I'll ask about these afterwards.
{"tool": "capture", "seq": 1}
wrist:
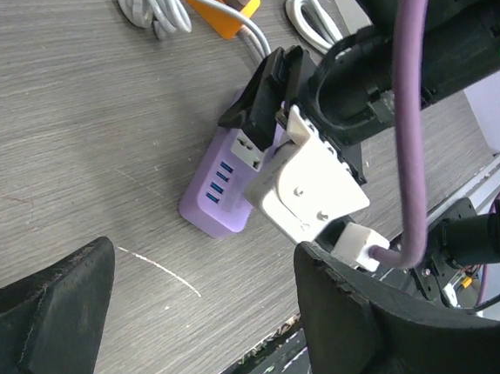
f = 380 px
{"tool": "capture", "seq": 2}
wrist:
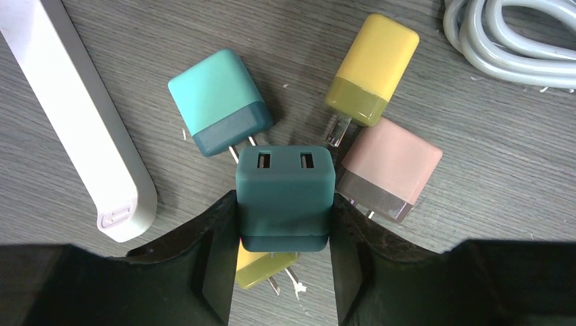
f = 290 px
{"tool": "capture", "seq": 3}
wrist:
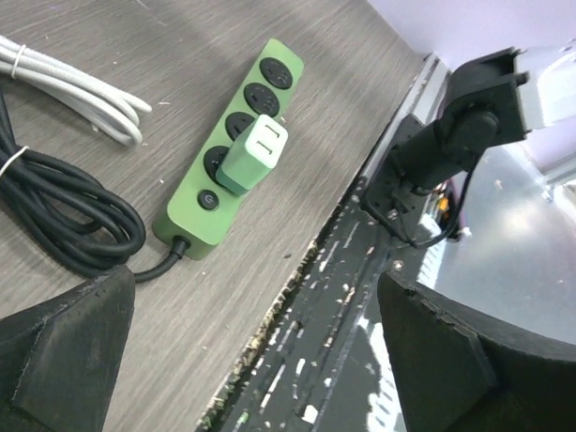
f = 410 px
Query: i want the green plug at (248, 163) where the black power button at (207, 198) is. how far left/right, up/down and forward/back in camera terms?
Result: 30 millimetres left, 21 millimetres down and 18 millimetres forward
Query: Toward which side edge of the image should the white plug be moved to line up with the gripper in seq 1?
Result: left
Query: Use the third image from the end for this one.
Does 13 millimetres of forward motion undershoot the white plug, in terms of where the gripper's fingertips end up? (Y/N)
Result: Y
